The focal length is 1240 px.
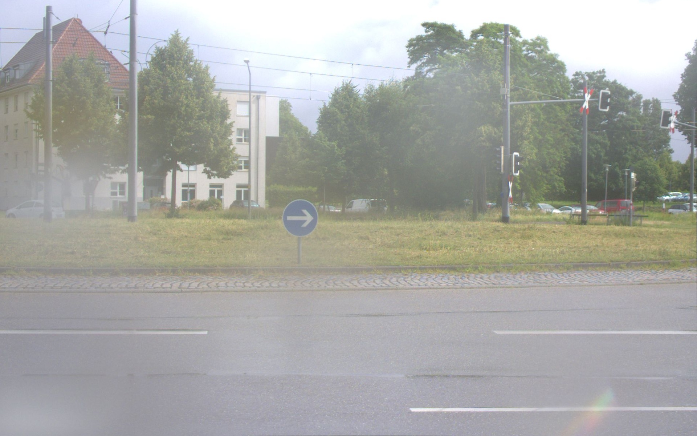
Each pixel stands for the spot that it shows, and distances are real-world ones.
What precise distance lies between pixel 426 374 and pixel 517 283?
8465mm

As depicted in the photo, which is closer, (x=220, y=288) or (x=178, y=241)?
(x=220, y=288)

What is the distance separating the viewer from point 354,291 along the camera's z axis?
17.2 m

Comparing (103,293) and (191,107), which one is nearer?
(103,293)

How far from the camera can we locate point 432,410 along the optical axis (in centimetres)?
841

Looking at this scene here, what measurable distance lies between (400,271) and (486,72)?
59739 mm

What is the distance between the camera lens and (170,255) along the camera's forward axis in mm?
20439

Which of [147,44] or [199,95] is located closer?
[147,44]

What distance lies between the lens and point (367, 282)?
19.8 metres

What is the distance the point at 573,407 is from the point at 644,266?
13486mm

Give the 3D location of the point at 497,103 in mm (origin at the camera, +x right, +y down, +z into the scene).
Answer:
(9286, -6706, 76539)

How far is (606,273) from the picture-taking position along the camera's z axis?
20.3m

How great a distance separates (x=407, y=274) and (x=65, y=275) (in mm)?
5251

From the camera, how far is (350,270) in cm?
1949

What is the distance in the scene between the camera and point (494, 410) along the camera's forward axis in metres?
8.59

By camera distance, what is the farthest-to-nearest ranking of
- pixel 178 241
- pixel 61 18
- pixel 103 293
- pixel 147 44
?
1. pixel 61 18
2. pixel 147 44
3. pixel 178 241
4. pixel 103 293

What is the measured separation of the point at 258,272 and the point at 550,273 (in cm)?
475

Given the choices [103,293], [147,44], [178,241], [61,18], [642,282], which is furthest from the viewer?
[61,18]

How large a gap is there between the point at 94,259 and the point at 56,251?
1.66 metres

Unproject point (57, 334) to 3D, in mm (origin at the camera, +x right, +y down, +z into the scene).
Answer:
(-2810, 1168, 12099)

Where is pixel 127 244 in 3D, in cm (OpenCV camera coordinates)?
(-410, 57, 2328)

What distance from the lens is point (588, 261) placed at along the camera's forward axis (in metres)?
21.3

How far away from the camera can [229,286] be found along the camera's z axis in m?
17.1
